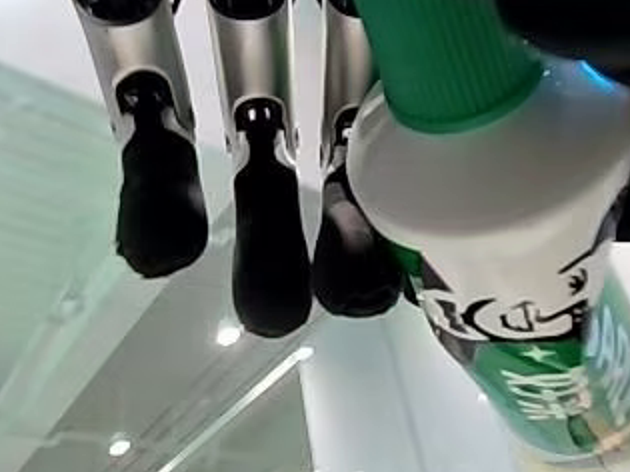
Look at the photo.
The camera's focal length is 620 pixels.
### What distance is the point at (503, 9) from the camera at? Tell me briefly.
Close to 6.7 cm.

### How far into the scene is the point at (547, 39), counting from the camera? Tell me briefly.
Somewhere near 6.7 cm.

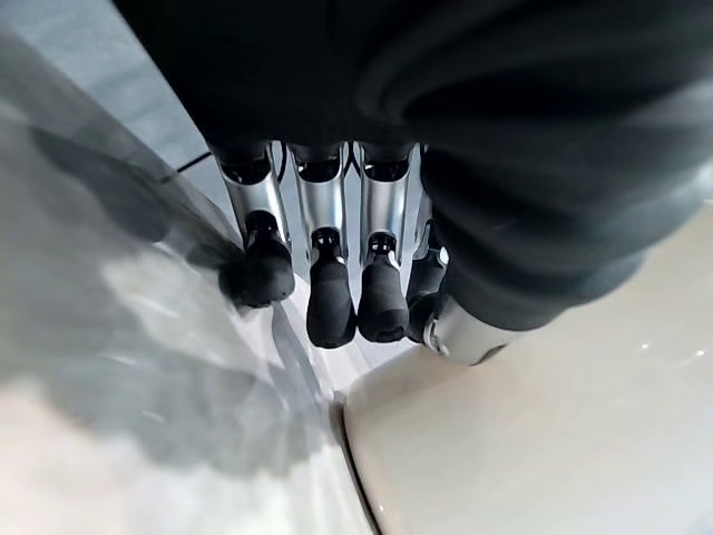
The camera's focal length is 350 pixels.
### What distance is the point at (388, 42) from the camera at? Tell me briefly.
Close to 4.8 cm.

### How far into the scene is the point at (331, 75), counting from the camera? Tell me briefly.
Somewhere near 6.0 cm.

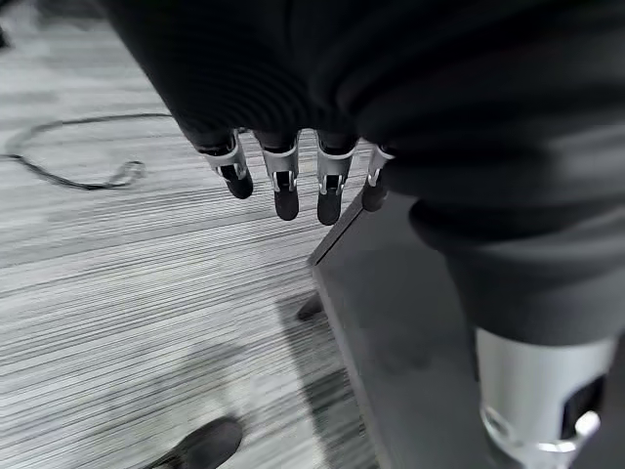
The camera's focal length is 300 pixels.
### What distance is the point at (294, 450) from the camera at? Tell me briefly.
Close to 57.0 cm.

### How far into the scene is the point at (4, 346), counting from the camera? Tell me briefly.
Somewhere near 46.5 cm.

